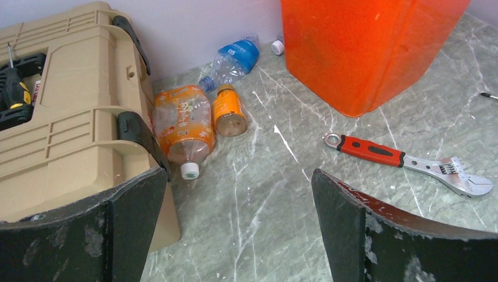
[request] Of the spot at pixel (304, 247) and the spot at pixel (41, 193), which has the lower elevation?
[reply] The spot at pixel (304, 247)
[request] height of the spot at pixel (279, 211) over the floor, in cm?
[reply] About 0 centimetres
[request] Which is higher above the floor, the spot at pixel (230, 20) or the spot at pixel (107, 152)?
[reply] The spot at pixel (107, 152)
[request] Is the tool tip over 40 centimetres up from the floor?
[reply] Nope
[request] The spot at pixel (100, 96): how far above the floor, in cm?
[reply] About 22 centimetres
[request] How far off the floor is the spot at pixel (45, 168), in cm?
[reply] About 22 centimetres
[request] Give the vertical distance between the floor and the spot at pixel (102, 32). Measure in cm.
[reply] About 22 centimetres
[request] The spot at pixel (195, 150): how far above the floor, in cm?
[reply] About 5 centimetres
